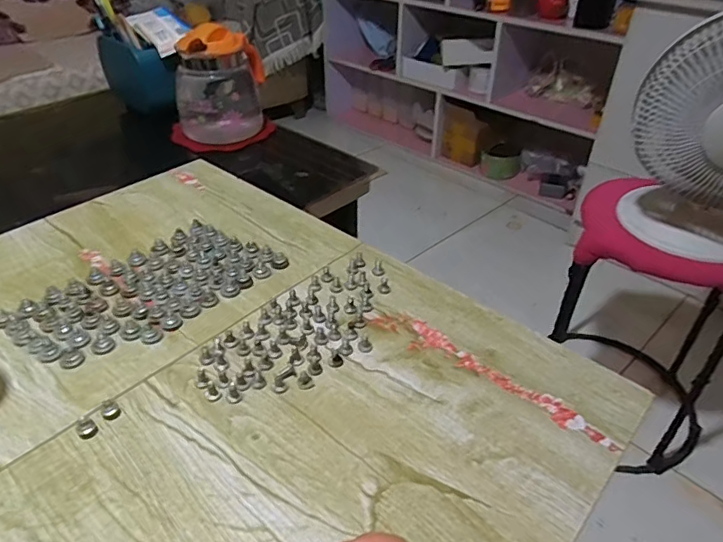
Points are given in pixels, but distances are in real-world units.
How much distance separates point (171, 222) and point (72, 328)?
17.0 centimetres

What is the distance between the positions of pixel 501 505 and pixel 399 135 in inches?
69.05

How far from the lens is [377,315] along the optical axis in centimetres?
45.8

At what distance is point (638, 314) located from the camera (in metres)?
1.319

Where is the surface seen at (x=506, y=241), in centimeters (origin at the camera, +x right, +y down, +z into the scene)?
(42.3, -8.7, 151.1)

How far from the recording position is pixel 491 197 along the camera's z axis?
64.04 inches

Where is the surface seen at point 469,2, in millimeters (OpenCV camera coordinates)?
(315, -783, 1508)

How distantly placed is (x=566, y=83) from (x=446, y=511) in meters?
1.581

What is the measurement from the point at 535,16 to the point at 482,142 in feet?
1.578

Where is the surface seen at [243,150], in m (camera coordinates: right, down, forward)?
(-0.213, -0.218, 0.936)

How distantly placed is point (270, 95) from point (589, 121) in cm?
111.9

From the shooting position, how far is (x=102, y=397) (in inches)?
15.31

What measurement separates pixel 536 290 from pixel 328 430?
1247 mm

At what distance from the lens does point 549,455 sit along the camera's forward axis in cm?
35.5

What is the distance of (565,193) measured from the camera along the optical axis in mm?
1645

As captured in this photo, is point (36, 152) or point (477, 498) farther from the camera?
point (36, 152)

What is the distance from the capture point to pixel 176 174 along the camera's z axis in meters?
0.661

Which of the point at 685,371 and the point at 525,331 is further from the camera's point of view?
the point at 685,371

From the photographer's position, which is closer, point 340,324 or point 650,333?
point 340,324

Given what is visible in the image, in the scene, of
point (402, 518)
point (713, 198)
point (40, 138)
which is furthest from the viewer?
point (40, 138)

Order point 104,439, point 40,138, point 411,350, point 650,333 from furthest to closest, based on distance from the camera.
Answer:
point 650,333, point 40,138, point 411,350, point 104,439

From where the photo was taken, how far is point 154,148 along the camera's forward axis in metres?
1.152

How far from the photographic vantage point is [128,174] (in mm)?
1156
